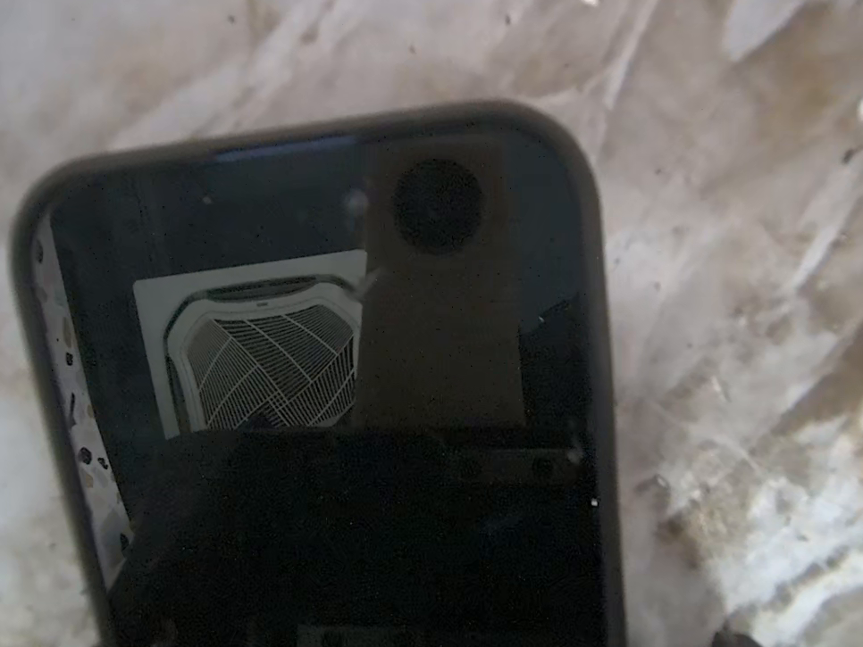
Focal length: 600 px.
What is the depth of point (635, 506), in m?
0.09
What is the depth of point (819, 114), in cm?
8.3
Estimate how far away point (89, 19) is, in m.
0.08
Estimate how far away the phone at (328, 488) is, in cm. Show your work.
Real span ≈ 8.0 cm
Edges: (67, 508), (614, 468)
Span in the image = sqrt((614 - 67)^2 + (508 - 468)^2) = 548 px
Distance from the camera = focal length * real span / span in the image = 600 * 8.0 / 548 = 8.8 cm
